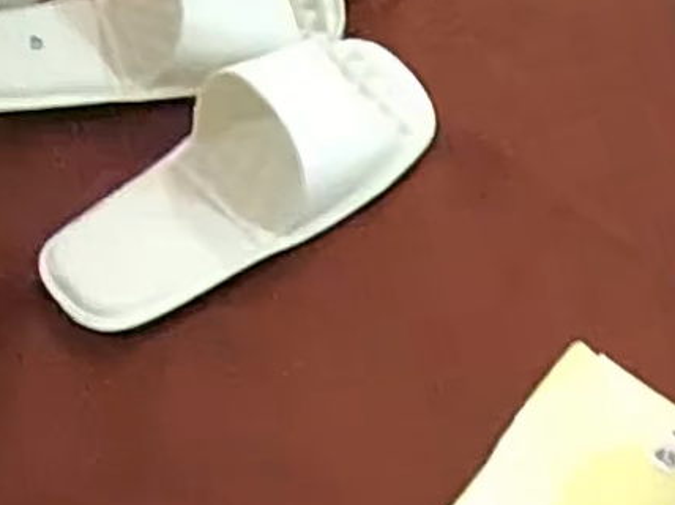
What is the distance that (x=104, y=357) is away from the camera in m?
0.443

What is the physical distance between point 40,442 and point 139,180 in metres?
0.149

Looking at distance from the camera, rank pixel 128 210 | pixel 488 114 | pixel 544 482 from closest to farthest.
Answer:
pixel 544 482 < pixel 128 210 < pixel 488 114

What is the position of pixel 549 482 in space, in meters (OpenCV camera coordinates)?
(0.093, 0.100, 0.416)

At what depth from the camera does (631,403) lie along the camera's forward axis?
441 mm

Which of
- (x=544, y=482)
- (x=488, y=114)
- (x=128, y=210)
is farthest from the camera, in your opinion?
(x=488, y=114)

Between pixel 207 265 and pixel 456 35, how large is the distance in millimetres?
219

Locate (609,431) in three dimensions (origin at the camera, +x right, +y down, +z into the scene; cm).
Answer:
(12.3, 8.1, 43.3)

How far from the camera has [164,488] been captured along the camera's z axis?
1.359 ft

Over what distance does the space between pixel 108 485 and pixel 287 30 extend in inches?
10.43

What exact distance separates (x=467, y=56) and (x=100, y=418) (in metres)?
0.297

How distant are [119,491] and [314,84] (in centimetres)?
23.6

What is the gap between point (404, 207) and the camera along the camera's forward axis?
0.500 m

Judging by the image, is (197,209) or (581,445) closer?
(581,445)

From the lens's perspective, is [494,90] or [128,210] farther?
[494,90]

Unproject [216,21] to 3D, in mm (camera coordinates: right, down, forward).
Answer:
(-67, -128, 528)

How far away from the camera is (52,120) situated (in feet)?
1.687

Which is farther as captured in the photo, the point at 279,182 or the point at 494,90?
the point at 494,90

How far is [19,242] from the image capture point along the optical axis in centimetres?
47.9

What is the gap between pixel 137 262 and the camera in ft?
1.523

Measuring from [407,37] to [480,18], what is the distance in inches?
1.83

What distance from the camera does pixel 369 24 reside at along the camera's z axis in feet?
1.968

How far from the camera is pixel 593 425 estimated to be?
0.434 meters
